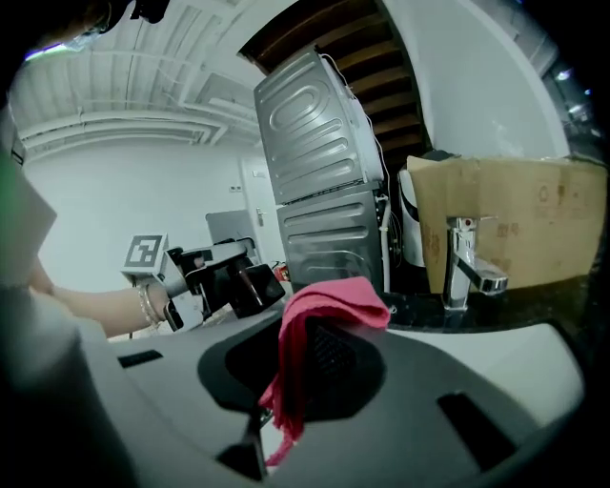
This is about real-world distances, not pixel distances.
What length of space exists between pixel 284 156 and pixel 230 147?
212.4 cm

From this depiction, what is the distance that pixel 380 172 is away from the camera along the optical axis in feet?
1.688

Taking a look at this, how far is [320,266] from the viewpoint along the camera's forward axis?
2.297ft

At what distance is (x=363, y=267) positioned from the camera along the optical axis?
57.3 cm

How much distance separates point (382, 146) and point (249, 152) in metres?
2.227

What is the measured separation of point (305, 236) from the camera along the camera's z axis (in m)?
0.714

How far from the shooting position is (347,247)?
0.595 m

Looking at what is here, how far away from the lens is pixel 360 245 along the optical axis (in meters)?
0.561

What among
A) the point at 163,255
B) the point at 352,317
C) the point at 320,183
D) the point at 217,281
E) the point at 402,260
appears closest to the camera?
the point at 352,317

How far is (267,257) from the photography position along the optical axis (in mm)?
2479

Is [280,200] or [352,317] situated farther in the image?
[280,200]

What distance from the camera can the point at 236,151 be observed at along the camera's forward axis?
2159mm

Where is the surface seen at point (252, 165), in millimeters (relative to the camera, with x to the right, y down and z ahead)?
(-838, -1423, 2399)

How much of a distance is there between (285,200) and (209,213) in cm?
139.9

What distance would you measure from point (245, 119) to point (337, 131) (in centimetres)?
183.5

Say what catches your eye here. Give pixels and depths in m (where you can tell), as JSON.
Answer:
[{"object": "chrome faucet", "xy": [467, 262]}, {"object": "cloth", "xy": [319, 309], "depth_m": 0.093}]

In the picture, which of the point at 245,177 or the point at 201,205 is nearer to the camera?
the point at 201,205

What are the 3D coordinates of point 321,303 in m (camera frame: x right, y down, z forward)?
(0.016, 0.042, 0.094)
